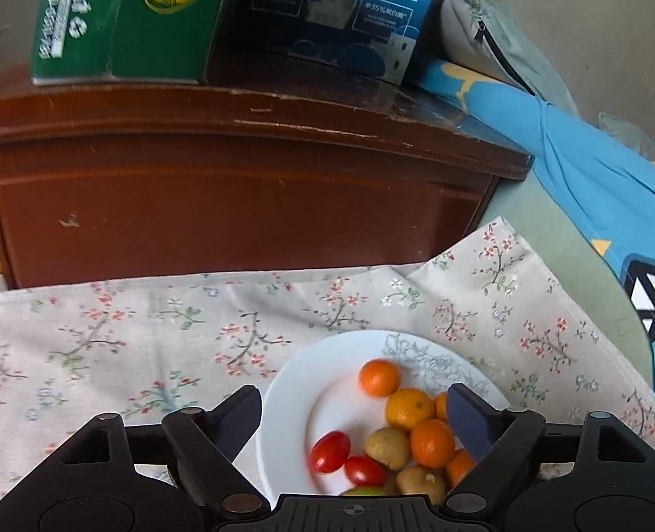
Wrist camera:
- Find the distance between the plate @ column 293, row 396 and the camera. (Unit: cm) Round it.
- 24 centimetres
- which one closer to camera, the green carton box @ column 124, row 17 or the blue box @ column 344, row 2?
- the green carton box
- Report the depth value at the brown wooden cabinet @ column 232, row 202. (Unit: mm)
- 275 millimetres
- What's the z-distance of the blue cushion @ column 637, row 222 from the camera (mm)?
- 239 millimetres
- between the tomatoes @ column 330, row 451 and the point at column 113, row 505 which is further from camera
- the tomatoes @ column 330, row 451
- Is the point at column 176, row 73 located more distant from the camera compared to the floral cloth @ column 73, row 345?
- no
